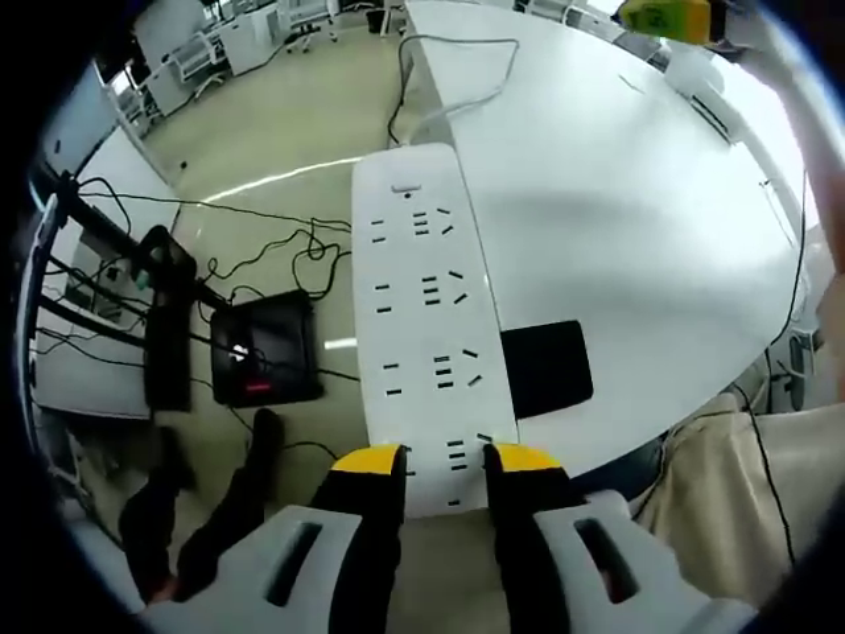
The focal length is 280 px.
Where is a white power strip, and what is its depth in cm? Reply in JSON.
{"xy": [436, 388], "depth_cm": 13.1}
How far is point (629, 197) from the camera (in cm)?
20.3
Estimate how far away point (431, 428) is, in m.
0.126
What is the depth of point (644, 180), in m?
0.217
